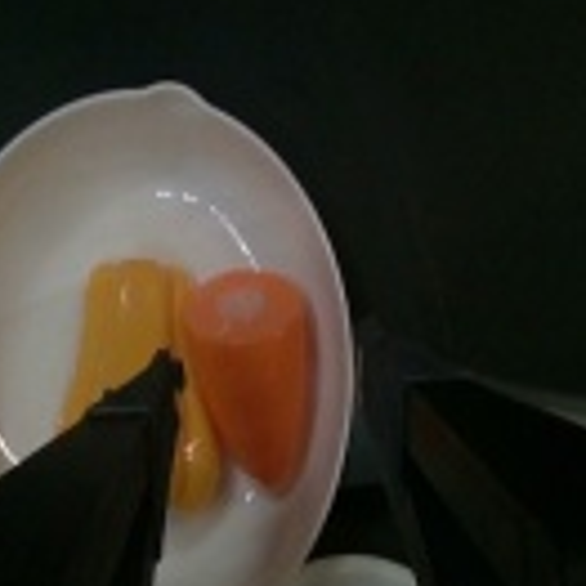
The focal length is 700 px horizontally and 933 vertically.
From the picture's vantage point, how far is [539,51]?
254 millimetres

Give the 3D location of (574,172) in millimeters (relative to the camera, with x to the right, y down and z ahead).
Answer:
(98, -32, 249)

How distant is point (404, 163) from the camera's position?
0.795ft

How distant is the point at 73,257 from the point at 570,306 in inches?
6.50

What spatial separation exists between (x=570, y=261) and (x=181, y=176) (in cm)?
13.3

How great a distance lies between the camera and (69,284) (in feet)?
0.723

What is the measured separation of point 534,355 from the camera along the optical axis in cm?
23.7

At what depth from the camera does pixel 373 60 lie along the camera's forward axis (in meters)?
0.247

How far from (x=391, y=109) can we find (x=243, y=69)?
5.2 cm

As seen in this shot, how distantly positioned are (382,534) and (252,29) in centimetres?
13.5

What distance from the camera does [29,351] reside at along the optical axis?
8.50 inches

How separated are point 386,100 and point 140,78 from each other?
0.280 ft

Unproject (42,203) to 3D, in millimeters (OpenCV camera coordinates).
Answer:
(-79, -21, 216)

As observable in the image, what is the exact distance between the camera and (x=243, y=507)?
217 millimetres

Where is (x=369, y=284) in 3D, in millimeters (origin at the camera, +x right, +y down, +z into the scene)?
(25, -2, 235)

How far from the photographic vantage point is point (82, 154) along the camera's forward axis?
0.218 m

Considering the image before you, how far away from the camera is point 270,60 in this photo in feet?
0.798

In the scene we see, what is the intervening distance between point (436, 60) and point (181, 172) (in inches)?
3.77
